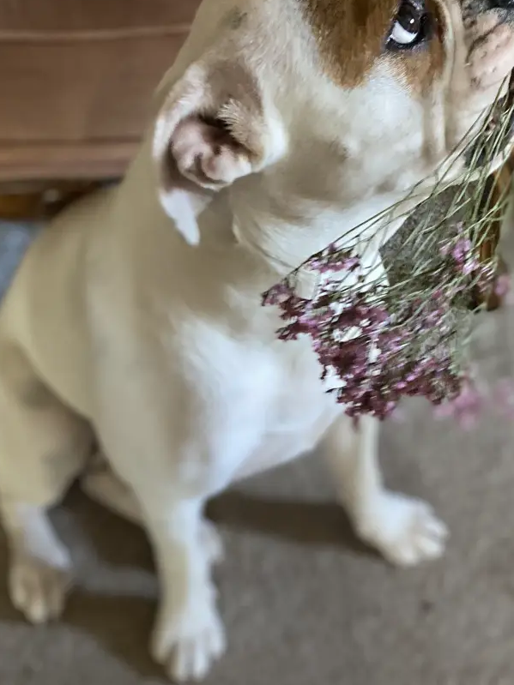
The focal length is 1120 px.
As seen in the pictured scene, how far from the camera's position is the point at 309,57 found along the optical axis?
920mm

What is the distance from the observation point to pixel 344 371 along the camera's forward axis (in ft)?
3.14

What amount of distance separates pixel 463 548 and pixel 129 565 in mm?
507

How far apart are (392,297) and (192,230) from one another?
177 mm

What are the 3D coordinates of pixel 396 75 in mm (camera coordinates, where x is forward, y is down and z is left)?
(939, -221, -116)

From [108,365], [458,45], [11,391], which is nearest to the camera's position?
[458,45]

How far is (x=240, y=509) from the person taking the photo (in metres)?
1.72

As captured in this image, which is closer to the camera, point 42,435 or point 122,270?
point 122,270

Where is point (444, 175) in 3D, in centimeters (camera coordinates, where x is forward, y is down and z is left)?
(96, -14, -16)

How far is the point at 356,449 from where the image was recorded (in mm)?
1488

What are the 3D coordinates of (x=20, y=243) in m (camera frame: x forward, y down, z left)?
(2.05, -0.18, 0.42)

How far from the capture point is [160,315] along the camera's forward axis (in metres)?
1.11

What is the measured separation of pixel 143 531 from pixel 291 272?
2.66 ft

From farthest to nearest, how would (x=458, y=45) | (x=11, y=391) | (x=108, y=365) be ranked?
(x=11, y=391), (x=108, y=365), (x=458, y=45)

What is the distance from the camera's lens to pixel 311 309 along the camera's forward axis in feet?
3.15

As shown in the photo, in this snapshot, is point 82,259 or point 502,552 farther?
point 502,552

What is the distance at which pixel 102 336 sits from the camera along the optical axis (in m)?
1.18

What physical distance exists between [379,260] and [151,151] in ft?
0.73

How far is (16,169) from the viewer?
1485mm

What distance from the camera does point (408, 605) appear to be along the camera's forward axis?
63.1 inches

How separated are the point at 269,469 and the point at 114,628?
33 cm

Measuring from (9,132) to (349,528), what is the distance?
2.45 ft

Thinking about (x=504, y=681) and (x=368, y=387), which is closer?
(x=368, y=387)
